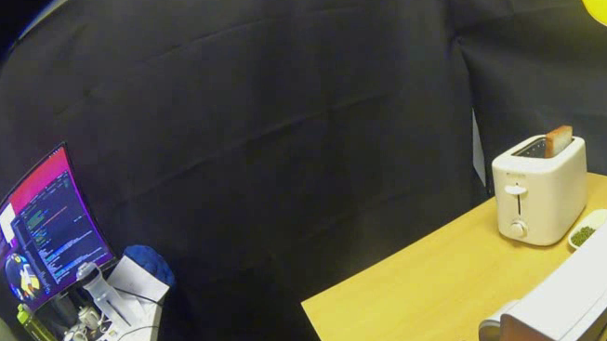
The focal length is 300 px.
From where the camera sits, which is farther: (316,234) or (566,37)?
(316,234)

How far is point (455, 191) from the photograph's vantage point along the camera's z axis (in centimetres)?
89.9

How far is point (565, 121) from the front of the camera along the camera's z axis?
0.57 metres

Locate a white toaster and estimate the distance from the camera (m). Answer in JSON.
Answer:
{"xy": [539, 189], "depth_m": 0.343}

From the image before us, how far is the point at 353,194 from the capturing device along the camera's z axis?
0.87 m

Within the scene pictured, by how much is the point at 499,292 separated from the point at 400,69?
727 mm

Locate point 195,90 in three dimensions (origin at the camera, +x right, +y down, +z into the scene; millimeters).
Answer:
(-293, -244, 739)

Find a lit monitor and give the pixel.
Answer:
[46,226]

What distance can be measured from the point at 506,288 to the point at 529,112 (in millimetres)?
641

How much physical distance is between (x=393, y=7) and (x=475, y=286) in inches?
34.07

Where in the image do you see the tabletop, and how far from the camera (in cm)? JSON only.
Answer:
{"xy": [432, 300], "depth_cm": 35.3}

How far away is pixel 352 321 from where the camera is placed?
1.209 feet

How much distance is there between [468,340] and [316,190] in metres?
0.62

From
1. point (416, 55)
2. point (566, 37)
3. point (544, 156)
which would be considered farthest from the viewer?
point (416, 55)

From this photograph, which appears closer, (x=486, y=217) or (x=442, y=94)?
(x=486, y=217)

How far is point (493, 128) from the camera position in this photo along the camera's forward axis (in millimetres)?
824

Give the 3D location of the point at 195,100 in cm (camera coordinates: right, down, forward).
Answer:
(-29.0, -21.3, 74.3)

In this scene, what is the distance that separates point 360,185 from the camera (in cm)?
86.4

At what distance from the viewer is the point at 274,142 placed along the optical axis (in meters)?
0.80

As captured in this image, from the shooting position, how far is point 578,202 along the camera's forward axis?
364mm
